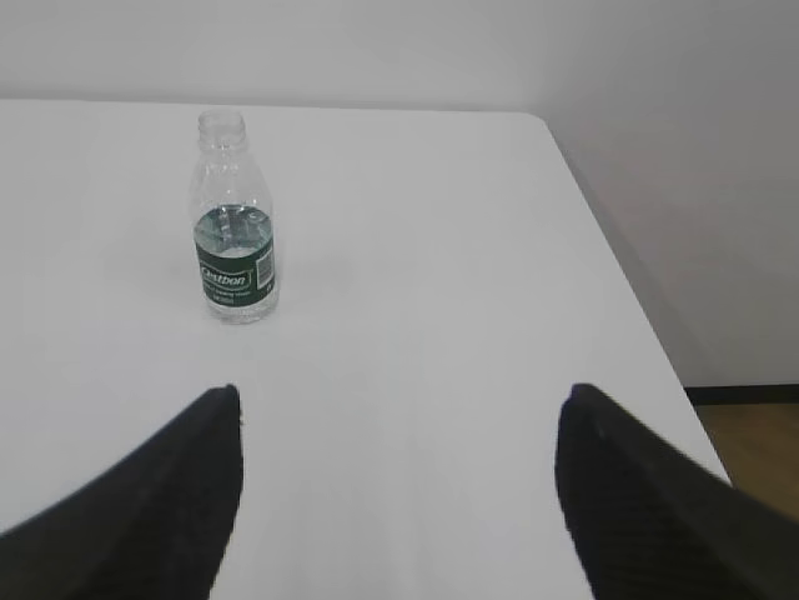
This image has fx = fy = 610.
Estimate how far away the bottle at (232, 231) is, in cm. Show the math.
Real size ≈ 16.2 cm
Edges: (224, 108), (239, 323)
Size in the image = √((239 − 224)² + (323 − 108)²) = 216 px
Depth = focal length × real size ÷ size in the image = 610 × 16.2 ÷ 216 = 45.8 cm
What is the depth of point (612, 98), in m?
0.781
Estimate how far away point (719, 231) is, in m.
0.956
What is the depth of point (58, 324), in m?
0.457
